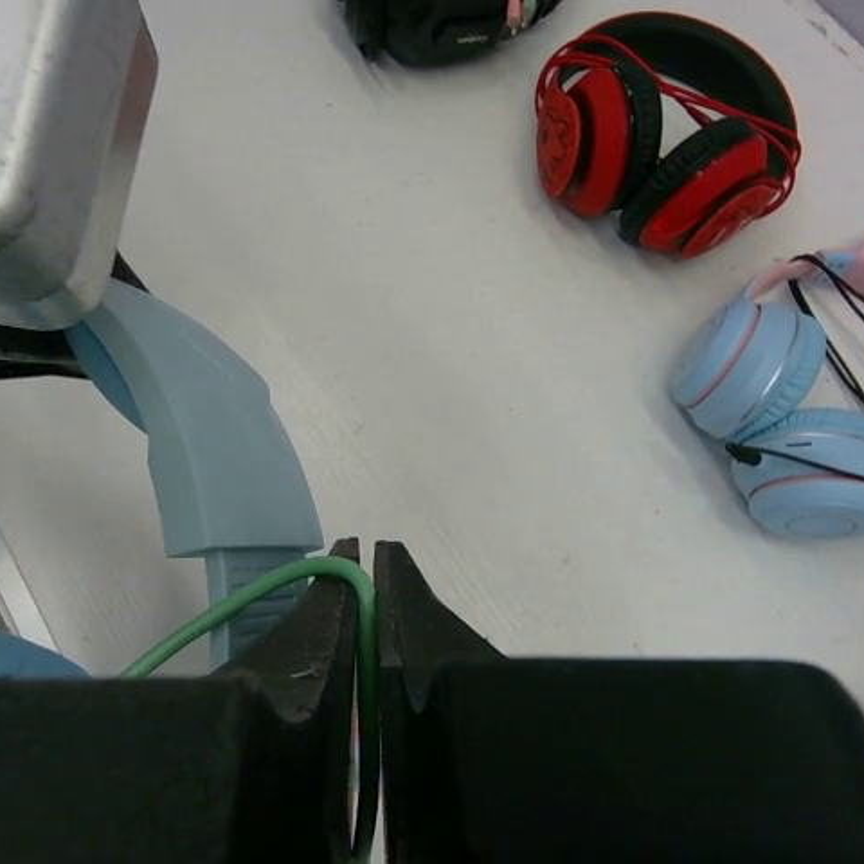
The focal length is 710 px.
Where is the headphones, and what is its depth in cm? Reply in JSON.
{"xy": [683, 202], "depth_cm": 40.6}
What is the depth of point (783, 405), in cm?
36.8
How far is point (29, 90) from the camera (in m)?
0.061
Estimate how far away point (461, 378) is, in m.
0.443
